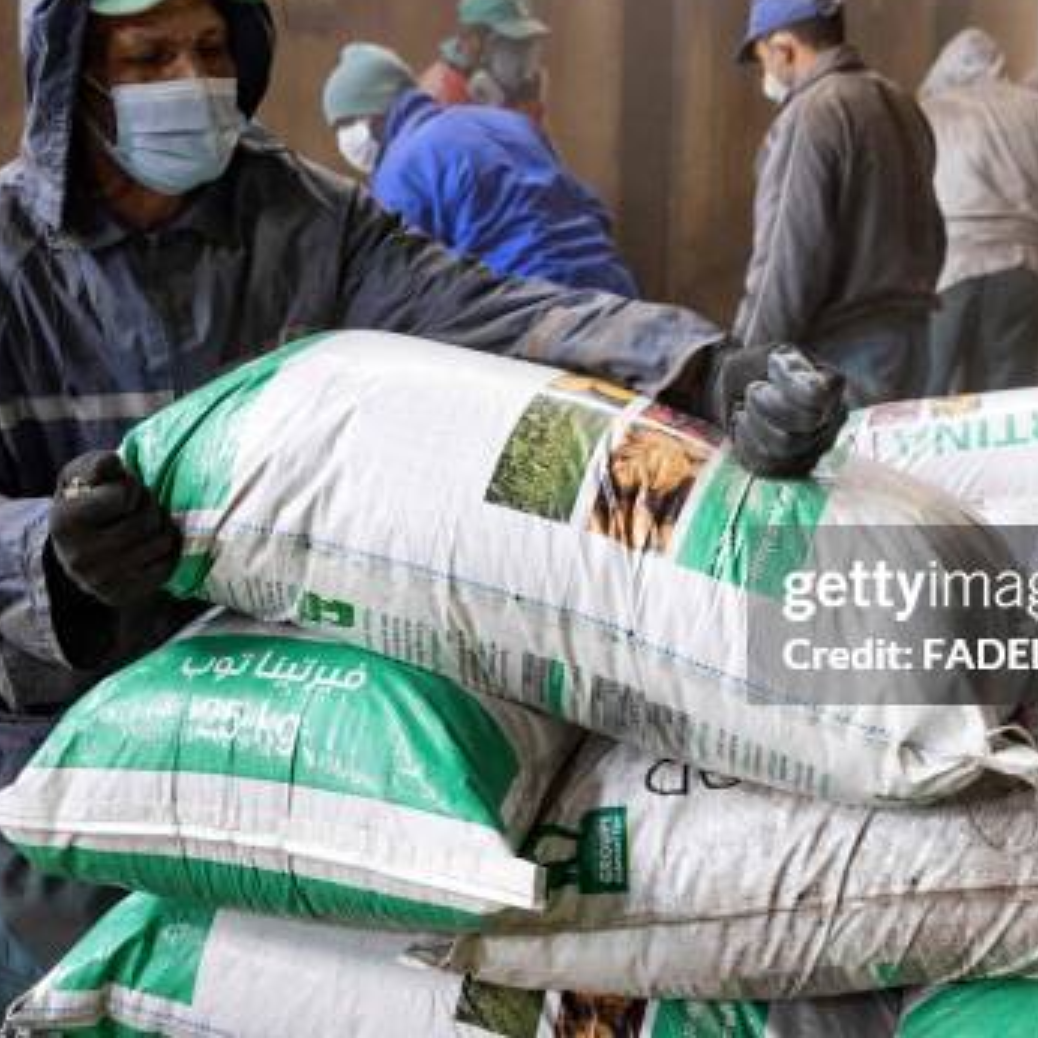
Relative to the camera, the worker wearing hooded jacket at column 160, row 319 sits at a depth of 1.934 m.
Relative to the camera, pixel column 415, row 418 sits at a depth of 1.688 m.
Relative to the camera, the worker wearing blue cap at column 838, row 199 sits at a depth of 3.422 m.
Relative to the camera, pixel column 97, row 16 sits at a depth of 1.944 m.
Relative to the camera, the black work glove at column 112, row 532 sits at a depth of 1.646 m.
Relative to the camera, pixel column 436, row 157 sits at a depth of 3.236 m.
